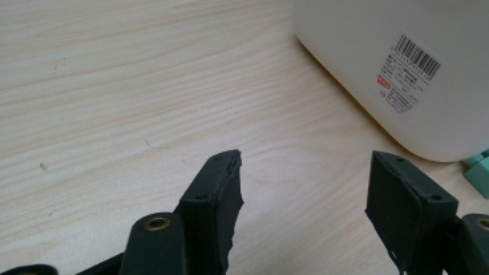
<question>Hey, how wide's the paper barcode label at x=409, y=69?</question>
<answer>1.1 inches</answer>
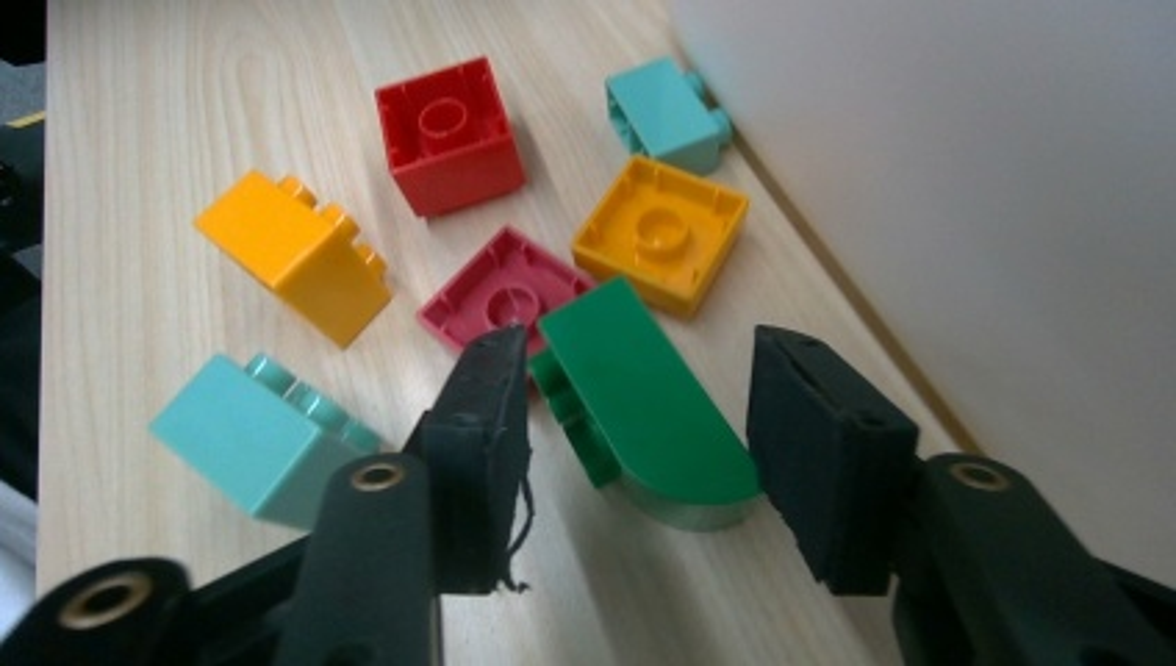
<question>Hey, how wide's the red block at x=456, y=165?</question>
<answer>1.2 inches</answer>
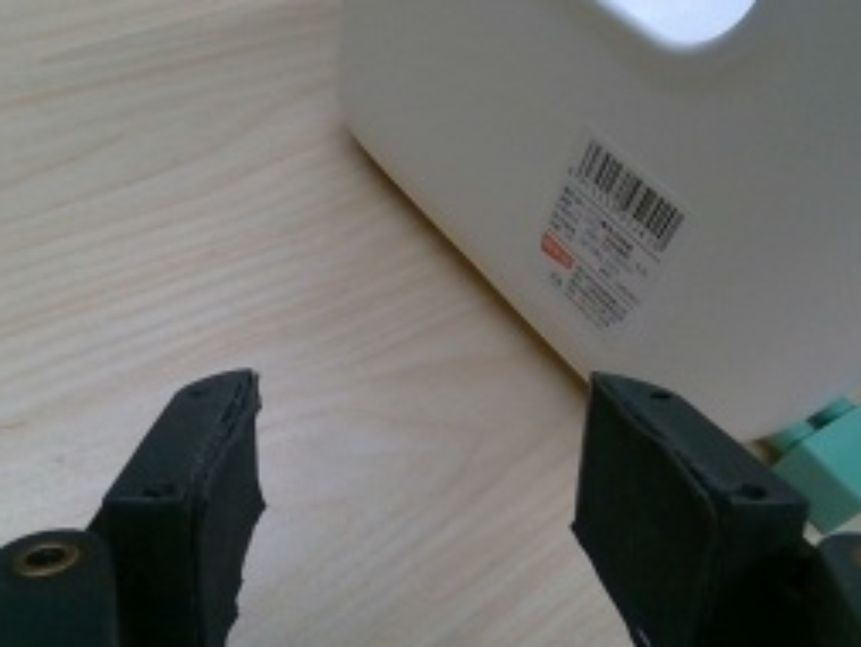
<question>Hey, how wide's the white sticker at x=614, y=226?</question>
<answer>1.1 inches</answer>
